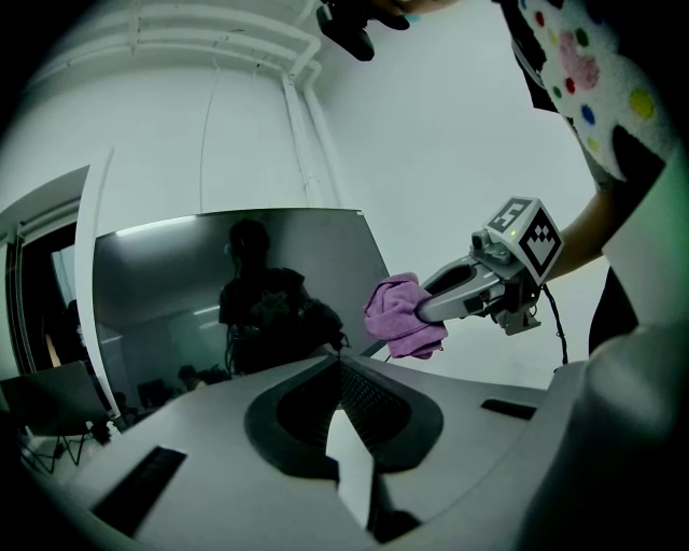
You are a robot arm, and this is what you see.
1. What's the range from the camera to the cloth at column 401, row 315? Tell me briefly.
I'd estimate 18.9 centimeters.
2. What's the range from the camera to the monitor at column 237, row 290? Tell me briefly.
I'd estimate 23.4 centimeters.
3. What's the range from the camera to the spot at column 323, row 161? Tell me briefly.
I'd estimate 96.3 centimeters.
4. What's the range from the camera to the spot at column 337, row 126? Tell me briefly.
I'd estimate 104.1 centimeters.
